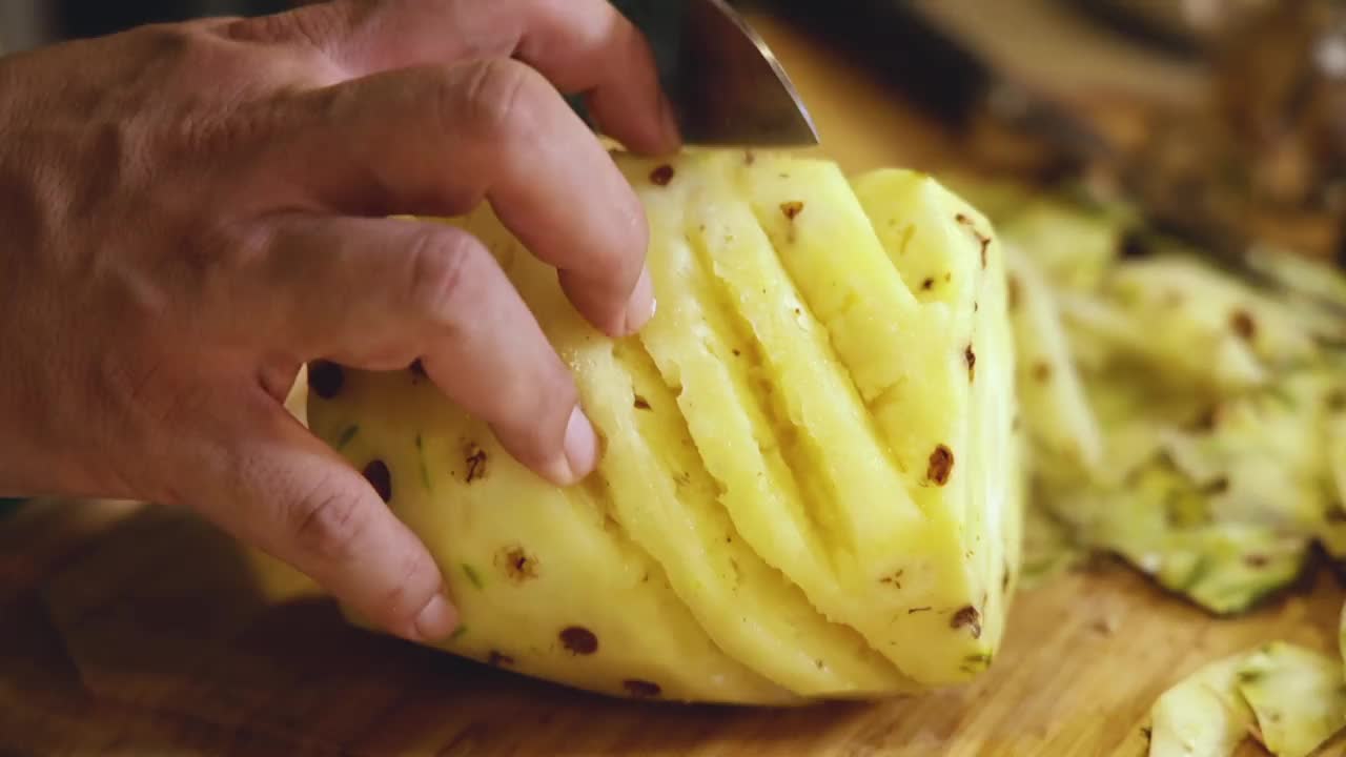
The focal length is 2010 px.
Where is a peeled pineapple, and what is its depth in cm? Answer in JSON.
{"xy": [743, 453], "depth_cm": 41.5}
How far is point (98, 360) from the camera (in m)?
0.402
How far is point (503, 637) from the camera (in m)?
0.439
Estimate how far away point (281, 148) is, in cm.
38.6
